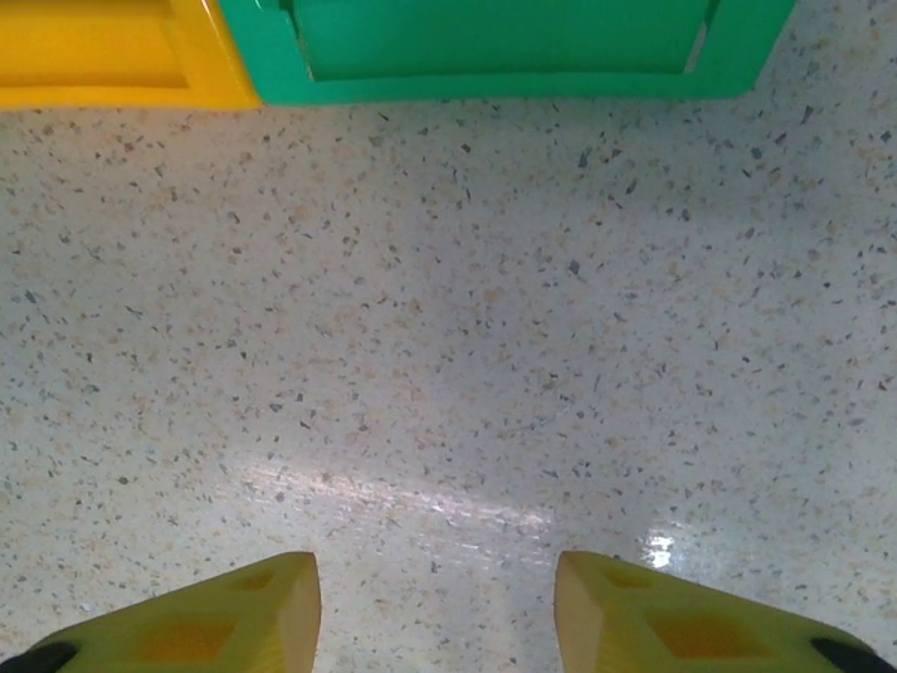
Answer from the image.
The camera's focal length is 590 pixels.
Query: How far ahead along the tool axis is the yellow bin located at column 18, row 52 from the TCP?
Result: 0.098 metres
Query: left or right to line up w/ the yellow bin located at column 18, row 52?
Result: left
